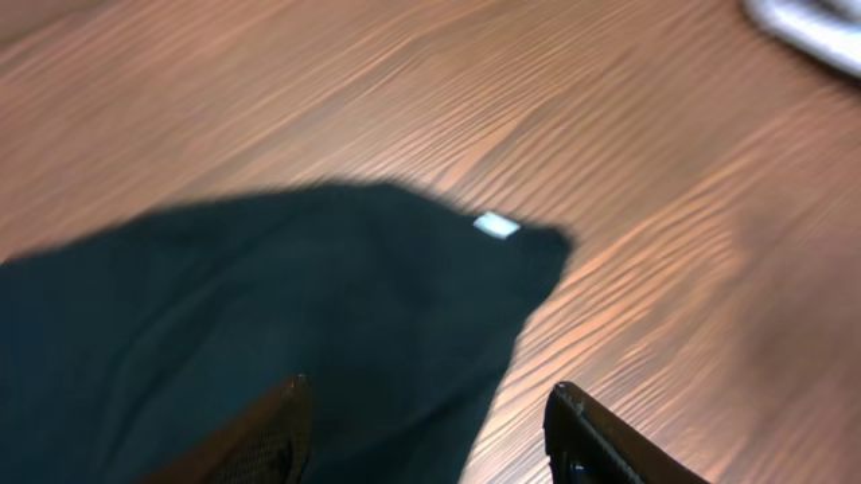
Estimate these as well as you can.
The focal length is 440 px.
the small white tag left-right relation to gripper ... Right.
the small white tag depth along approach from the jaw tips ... 22.4 centimeters.
